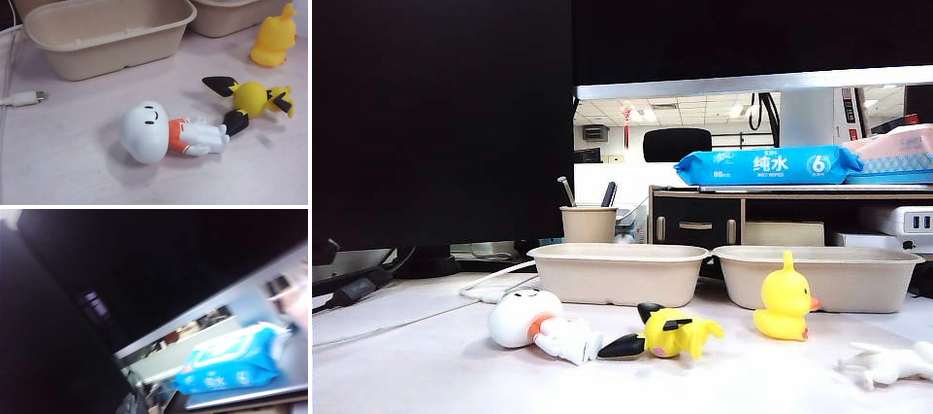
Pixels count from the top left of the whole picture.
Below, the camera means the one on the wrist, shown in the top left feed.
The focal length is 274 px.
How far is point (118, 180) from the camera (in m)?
0.211
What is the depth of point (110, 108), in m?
0.268
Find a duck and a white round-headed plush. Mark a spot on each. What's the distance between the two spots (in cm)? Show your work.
Duck: pixel (274, 36), depth ≈ 28.8 cm
White round-headed plush: pixel (146, 132), depth ≈ 19.7 cm
Gap in the image plane ≈ 17.1 cm
Depth gap = 28.8 − 19.7 = 9.1 cm
Total distance = √(gap in the image plane² + depth gap²) = √(17.1² + 9.1²) = 19.4 cm
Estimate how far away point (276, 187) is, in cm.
20.3
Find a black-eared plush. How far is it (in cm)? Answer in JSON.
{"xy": [254, 98], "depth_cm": 23.5}
